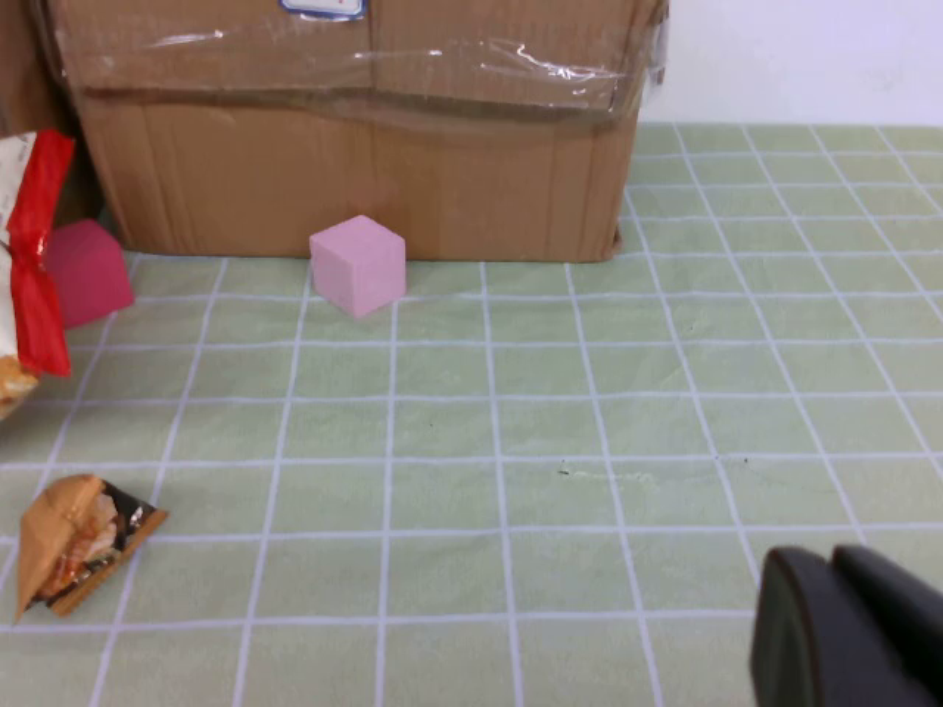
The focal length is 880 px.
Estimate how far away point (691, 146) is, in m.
0.560
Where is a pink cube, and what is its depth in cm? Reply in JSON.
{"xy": [358, 265], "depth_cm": 40.6}
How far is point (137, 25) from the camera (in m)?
0.370
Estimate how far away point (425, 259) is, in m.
0.457
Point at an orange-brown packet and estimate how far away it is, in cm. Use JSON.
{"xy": [74, 538], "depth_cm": 30.6}
